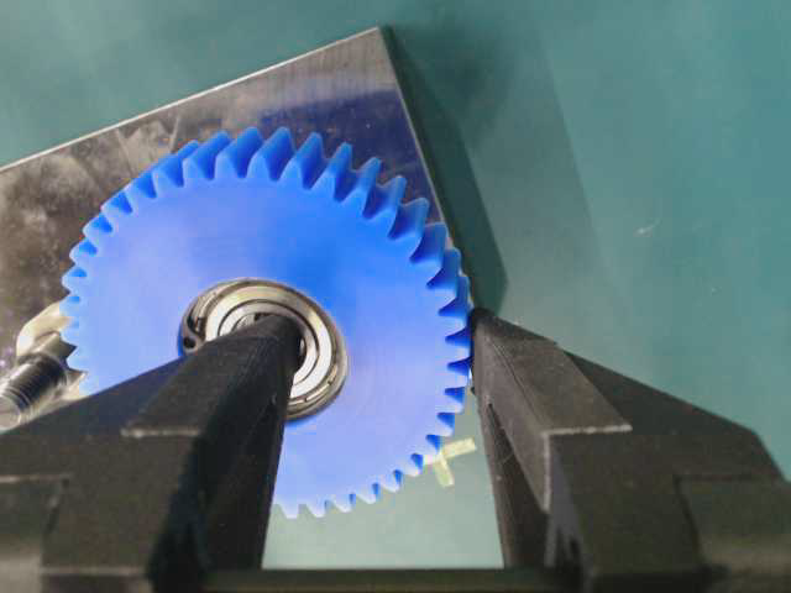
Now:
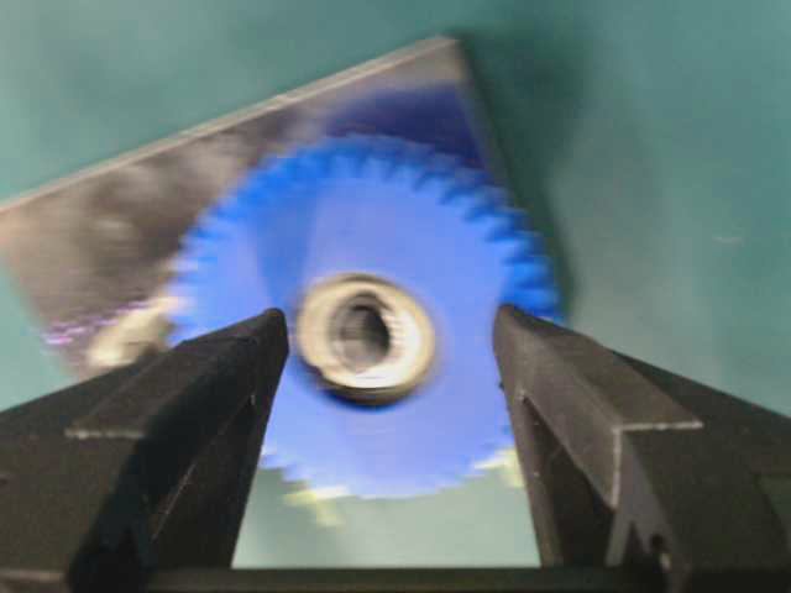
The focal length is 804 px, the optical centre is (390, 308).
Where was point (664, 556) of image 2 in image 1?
on the gripper
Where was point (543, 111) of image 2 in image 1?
[467, 108]
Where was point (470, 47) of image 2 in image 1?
[396, 44]
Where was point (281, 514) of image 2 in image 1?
hidden
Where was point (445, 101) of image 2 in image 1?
[372, 93]
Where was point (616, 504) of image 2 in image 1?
on the gripper
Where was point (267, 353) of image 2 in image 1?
on the gripper
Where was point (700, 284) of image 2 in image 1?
[619, 277]
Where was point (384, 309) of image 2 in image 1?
moved
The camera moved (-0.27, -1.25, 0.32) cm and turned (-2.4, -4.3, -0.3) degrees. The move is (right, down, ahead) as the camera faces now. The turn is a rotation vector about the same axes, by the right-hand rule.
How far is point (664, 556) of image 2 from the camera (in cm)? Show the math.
Match in image 1: it moves with the camera, so can't triangulate
Depth: about 8.2 cm
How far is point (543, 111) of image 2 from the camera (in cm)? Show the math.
Match in image 1: (467, 108)
Lens distortion: small
With the camera's turn undone = (467, 108) rotated by (2.4, 4.3, 0.3) degrees = (531, 70)
Shift in y = 70 - 111 = -41 px
Pixels from centre = 70 - 308 = -238 px
Depth = (focal length * move down - pixels from centre * move ahead) / shift = (804 * (-1.25) - (-238) * 0.32) / (-41) = (-1005 - (-76.16)) / (-41) = -928.84 / (-41) = 22.7 cm
